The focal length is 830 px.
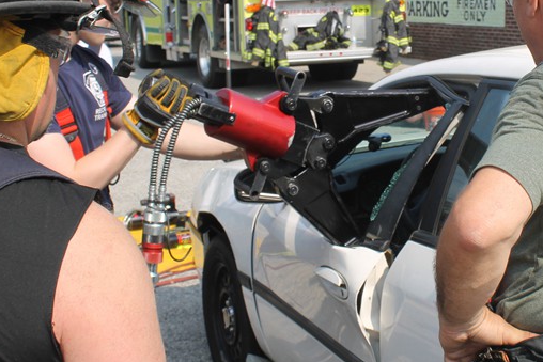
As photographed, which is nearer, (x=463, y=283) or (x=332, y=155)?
(x=463, y=283)

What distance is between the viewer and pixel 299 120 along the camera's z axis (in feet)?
8.53

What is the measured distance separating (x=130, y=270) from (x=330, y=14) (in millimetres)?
12180

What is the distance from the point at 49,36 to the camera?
1.39 metres

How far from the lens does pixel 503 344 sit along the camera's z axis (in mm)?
1762

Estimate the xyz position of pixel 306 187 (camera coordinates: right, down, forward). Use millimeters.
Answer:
(117, 21, 2769)

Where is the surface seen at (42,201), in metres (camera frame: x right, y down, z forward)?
(-0.34, 0.03, 1.25)

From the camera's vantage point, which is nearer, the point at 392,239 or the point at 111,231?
the point at 111,231

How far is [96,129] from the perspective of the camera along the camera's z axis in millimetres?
3079

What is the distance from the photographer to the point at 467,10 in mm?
16299

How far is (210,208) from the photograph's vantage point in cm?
410

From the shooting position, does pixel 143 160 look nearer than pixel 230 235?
No

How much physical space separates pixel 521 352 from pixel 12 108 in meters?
1.13

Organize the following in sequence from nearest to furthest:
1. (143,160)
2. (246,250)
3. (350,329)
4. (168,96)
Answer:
(168,96), (350,329), (246,250), (143,160)

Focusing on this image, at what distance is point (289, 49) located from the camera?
13.1 m

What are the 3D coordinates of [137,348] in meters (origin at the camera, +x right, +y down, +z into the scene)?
(-0.20, 0.25, 1.23)

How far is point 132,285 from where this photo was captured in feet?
4.09

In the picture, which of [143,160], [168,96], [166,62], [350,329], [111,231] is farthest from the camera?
[166,62]

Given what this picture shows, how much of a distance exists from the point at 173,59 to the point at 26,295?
15943 millimetres

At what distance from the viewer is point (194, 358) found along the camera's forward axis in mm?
4474

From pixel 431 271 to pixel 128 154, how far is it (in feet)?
3.22

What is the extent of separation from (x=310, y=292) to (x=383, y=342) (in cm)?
53

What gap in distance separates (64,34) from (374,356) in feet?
5.42
